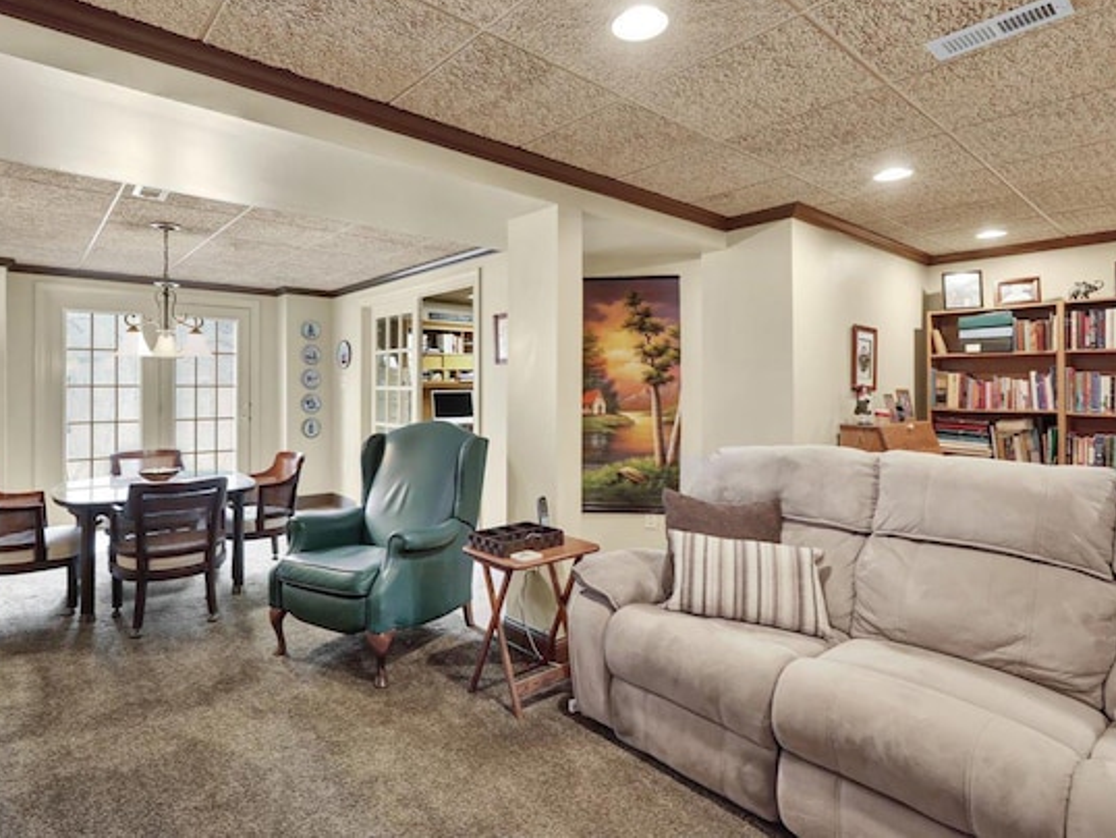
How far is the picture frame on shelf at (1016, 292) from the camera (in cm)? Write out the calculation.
Edge pixels: (996, 293), (1041, 289)
Real size: about 32.3 cm
Size in the image = sqrt((1041 - 996)^2 + (293 - 289)^2) = 45 px
Focal length: about 660 px
Depth = focal length * real size / size in the image = 660 * 32.3 / 45 = 473.7 cm
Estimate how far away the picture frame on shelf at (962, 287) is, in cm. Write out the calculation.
Edge pixels: (941, 289), (983, 289)
Real size: about 31.2 cm
Size in the image = 983 - 941 = 42 px
Depth = focal length * real size / size in the image = 660 * 31.2 / 42 = 490.3 cm
